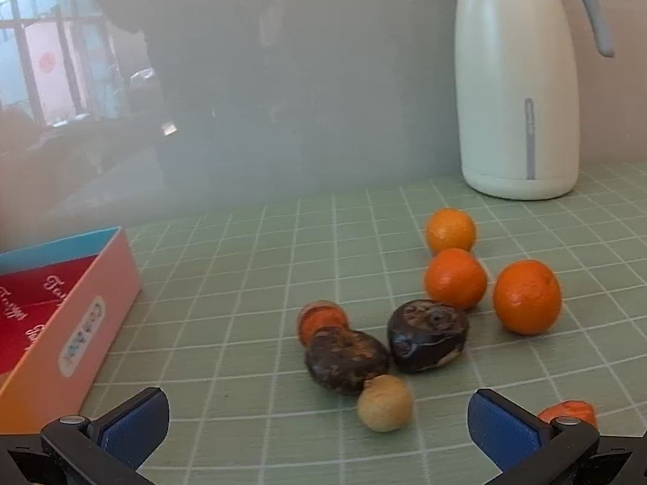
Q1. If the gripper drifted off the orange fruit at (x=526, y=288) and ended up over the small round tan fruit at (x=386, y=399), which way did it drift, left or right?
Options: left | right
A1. left

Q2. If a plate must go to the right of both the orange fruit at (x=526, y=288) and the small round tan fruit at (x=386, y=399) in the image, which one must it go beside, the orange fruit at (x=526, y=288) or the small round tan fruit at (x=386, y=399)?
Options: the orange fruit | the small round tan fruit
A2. the orange fruit

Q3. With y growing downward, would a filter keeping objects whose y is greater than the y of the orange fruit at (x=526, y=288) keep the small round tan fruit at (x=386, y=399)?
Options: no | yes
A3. yes

